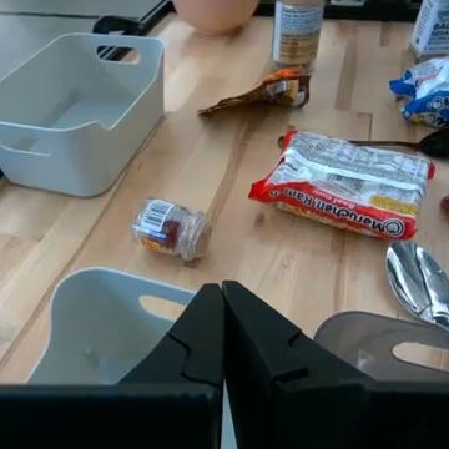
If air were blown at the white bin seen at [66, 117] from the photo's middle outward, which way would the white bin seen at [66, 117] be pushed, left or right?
left

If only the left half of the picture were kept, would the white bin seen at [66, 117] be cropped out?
no

